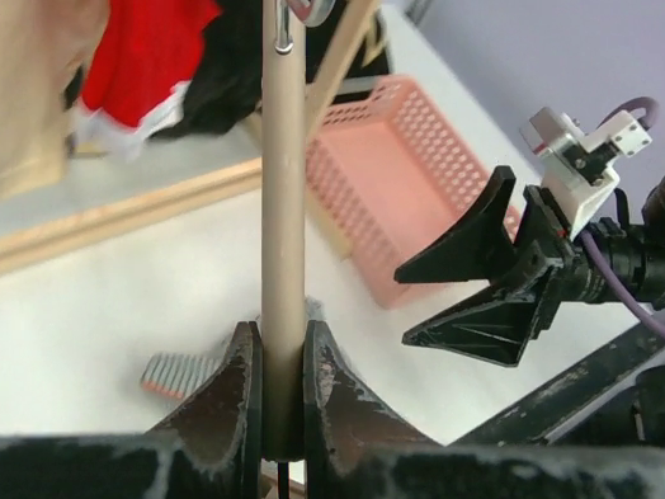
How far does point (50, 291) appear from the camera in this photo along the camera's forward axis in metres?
0.498

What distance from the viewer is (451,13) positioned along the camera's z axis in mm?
1037

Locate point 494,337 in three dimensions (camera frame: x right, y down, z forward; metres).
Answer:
(0.112, 0.062, 0.391)

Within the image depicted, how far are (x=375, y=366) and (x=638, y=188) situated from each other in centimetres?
54.0

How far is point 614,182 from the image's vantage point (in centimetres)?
34.5

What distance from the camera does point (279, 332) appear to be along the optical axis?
12.1 centimetres

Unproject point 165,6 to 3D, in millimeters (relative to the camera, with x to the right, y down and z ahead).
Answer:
(-102, -148, 329)

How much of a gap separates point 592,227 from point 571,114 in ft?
1.926

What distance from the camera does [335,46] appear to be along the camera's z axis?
0.548 m

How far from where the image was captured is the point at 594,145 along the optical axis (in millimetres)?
335

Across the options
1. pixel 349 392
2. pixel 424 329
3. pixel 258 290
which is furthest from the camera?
pixel 258 290

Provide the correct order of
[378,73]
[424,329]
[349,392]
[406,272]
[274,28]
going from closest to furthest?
[349,392] → [274,28] → [424,329] → [406,272] → [378,73]

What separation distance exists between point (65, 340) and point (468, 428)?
16.66 inches

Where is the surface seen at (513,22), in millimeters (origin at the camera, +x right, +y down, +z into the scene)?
(302, -381, 948)

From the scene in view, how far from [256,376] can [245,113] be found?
0.617m

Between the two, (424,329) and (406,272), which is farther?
(406,272)

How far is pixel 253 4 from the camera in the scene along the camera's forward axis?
0.592m

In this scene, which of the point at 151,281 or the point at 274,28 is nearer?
the point at 274,28

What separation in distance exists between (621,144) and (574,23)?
64.9 centimetres

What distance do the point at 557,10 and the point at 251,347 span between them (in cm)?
93.8

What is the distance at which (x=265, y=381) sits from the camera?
0.101 m

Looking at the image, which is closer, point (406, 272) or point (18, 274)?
point (406, 272)

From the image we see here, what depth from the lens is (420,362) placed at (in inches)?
24.50
